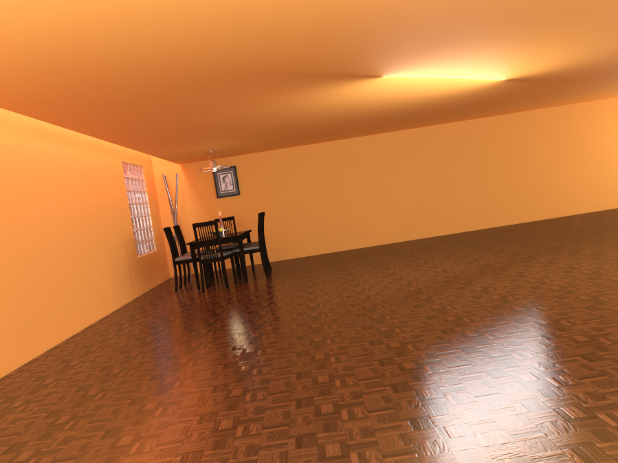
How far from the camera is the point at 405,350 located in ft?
10.6

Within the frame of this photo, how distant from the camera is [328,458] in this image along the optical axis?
2.05 m

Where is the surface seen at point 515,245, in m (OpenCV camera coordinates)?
(2.33, 0.16, 6.89)

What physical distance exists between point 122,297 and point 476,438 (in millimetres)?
5604

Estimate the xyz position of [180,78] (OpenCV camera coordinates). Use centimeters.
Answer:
(-78, -93, 370)

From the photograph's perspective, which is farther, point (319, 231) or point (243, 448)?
point (319, 231)

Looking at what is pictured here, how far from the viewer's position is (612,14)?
3.76m

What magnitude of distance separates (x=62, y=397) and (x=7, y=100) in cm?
175

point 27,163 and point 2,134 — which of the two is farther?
point 27,163

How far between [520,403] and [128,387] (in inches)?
81.7

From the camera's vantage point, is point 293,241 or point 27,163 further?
point 293,241

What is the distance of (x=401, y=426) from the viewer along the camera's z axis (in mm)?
2226

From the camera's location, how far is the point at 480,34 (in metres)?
3.75

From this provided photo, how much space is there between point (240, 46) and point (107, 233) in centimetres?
415

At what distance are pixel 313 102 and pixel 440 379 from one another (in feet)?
10.8

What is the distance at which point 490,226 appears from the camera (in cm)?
954

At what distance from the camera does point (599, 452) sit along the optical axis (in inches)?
71.1

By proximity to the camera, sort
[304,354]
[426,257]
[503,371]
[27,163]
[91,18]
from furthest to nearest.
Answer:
[426,257] > [27,163] > [304,354] > [503,371] > [91,18]

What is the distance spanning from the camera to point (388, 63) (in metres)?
4.21

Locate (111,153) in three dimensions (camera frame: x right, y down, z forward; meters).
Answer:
(-2.39, -0.94, 7.33)

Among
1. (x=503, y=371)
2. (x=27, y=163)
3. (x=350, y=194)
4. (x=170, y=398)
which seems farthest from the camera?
(x=350, y=194)

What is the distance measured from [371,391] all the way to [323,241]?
6874mm

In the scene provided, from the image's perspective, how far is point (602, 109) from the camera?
9481 millimetres
